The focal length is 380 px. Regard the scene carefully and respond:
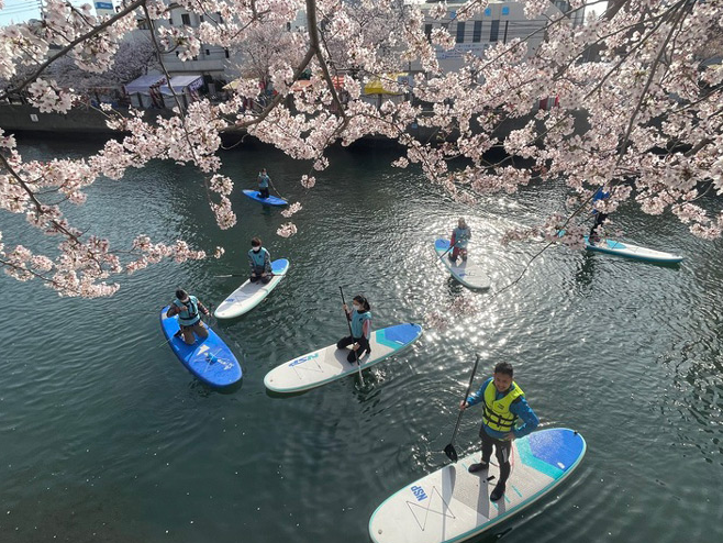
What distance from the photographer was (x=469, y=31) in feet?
144

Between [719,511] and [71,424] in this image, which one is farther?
[71,424]

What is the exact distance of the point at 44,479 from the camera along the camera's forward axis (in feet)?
26.9

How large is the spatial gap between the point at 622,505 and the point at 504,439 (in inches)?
126

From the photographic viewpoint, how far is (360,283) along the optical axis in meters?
14.4

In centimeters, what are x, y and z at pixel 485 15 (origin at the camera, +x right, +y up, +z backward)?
(1360, 2804, -4140)

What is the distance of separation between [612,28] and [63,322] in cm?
1721

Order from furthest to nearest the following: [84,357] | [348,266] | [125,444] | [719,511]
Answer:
[348,266] > [84,357] > [125,444] > [719,511]

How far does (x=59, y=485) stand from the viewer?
8.08 m

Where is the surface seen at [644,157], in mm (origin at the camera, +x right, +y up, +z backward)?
(5307, 2130, -7021)

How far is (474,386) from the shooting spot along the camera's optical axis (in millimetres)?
9894

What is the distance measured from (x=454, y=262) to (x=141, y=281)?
12.2 meters

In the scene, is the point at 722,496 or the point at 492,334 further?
the point at 492,334

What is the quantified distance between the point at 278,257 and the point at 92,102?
1515 inches

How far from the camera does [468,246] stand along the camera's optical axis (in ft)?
55.0

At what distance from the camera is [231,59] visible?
43.2 metres

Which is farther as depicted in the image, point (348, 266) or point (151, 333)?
point (348, 266)

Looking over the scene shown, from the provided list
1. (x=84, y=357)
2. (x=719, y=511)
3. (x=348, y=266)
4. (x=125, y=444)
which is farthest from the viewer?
(x=348, y=266)

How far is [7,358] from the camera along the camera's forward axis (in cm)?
1146

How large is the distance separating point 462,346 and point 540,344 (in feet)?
7.66

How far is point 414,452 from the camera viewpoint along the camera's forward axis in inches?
325

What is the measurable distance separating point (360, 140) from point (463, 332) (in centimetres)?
2581

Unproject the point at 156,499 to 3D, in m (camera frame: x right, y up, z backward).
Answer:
(-4.09, -4.56, -7.68)
